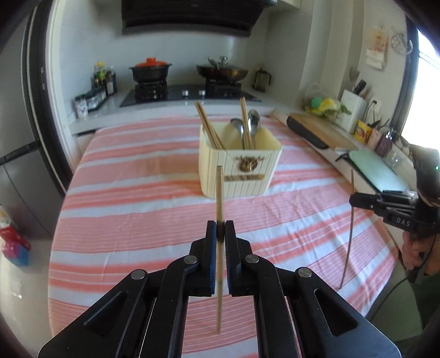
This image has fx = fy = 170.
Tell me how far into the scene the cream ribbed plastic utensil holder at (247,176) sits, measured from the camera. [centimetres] That's 34.4 centimeters.
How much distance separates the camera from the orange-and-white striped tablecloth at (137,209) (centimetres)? 32.2 centimeters, roughly.
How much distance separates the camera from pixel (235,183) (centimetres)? I'd estimate 35.1 centimeters.
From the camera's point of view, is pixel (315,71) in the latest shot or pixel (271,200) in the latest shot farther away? It would be pixel (315,71) in the latest shot.
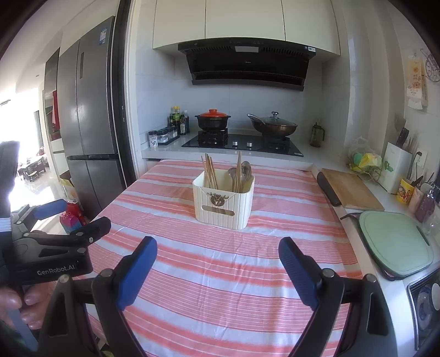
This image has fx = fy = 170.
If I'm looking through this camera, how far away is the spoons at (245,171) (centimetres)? Estimated at 50.2 centimeters.
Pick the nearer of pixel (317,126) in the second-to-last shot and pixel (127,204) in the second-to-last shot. Pixel (127,204) in the second-to-last shot is closer to the camera.
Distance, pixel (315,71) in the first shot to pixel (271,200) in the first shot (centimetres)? About 98.2 centimeters.
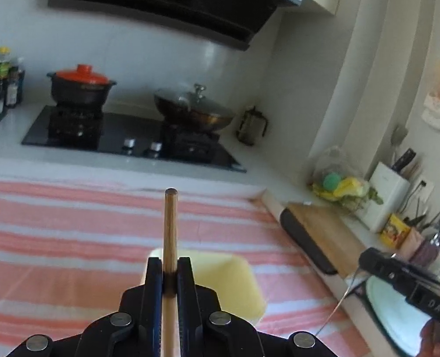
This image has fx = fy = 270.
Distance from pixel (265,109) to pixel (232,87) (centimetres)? Just about 19.9 centimeters.
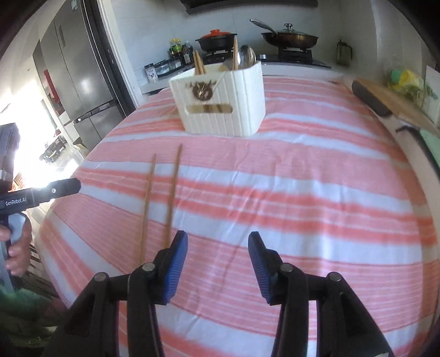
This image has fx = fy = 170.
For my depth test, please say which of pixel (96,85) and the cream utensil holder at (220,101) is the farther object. Probably pixel (96,85).
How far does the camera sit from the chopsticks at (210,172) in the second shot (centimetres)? It's roughly 53.6 centimeters from the lens.
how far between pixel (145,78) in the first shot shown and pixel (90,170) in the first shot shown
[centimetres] Estimated: 61.1 centimeters.
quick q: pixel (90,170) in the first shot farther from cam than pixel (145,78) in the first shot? no
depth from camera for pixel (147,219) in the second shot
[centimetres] 50.7 centimeters from the camera.
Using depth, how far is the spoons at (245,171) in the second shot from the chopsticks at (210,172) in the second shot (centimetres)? About 11.4 centimeters.
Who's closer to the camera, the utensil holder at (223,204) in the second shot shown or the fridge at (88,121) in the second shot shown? Looks like the utensil holder.
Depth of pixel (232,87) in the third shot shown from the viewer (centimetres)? I'd estimate 131.2 centimeters.
